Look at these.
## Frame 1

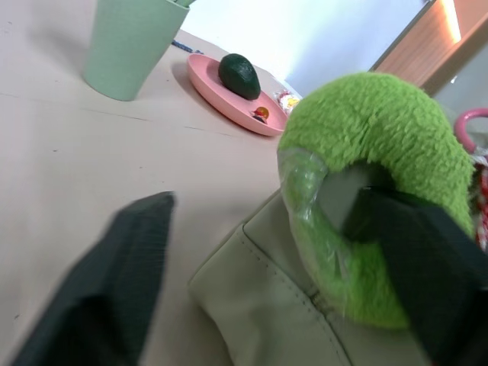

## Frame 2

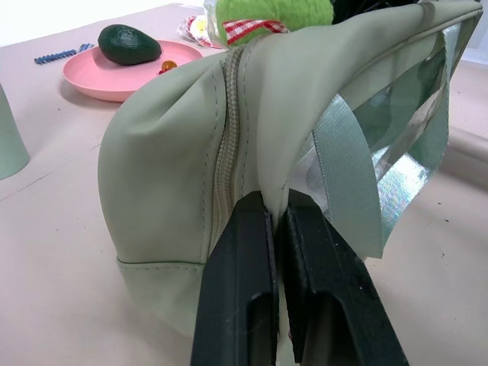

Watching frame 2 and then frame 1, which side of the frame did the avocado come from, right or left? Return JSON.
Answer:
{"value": "left"}
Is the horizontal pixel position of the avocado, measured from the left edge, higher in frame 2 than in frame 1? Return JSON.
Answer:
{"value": "no"}
